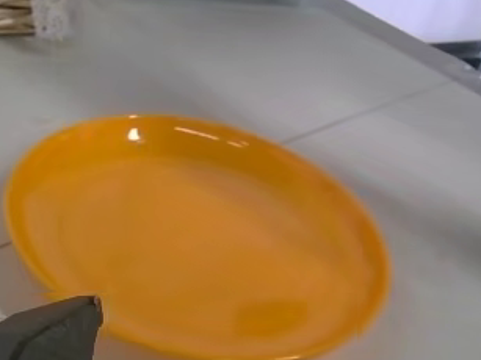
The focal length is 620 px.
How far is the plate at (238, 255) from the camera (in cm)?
30.8
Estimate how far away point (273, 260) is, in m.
0.34
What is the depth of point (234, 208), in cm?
36.9
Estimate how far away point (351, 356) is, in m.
0.31
